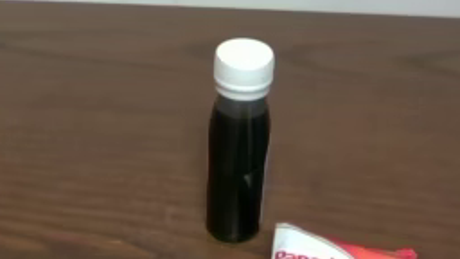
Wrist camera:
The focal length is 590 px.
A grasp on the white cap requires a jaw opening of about twenty-eight millimetres.
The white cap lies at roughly two hundred eighty-five millimetres from the camera.
